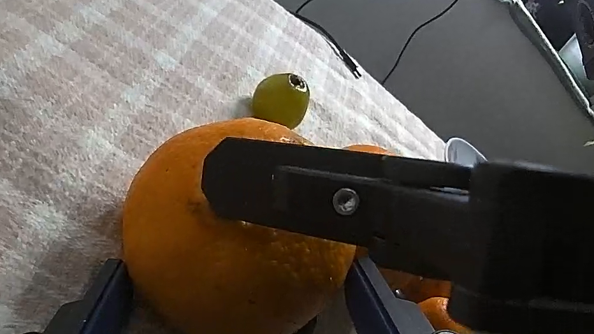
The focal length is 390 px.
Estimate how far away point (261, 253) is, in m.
0.093
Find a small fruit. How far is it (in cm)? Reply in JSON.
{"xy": [436, 309], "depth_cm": 17.0}
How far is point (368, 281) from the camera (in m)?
0.101
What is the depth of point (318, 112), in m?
0.271
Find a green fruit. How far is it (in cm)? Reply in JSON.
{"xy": [280, 99], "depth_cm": 21.4}
